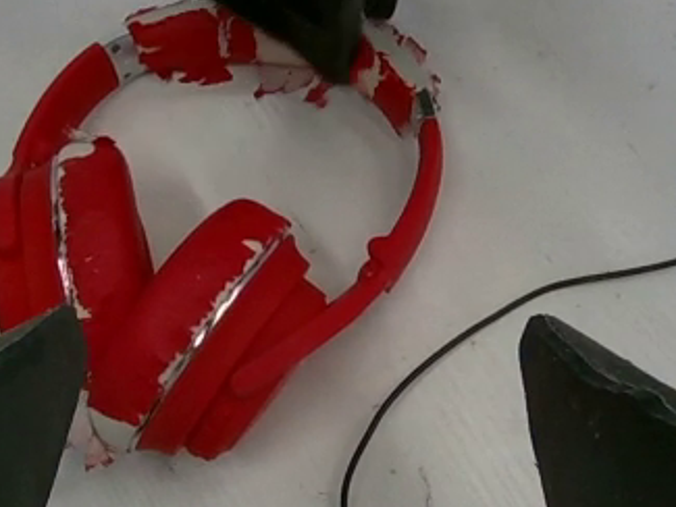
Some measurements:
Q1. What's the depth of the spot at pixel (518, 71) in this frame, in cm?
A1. About 34.8 cm from the camera.

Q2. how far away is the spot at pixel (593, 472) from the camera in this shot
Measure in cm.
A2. It's about 11.4 cm away.

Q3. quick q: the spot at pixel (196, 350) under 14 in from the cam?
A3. yes

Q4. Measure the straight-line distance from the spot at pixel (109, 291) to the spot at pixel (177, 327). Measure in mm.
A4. Around 27 mm, point to point.

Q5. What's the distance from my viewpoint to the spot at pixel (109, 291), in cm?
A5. Its depth is about 24.8 cm.

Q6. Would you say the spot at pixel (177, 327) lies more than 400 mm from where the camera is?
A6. no

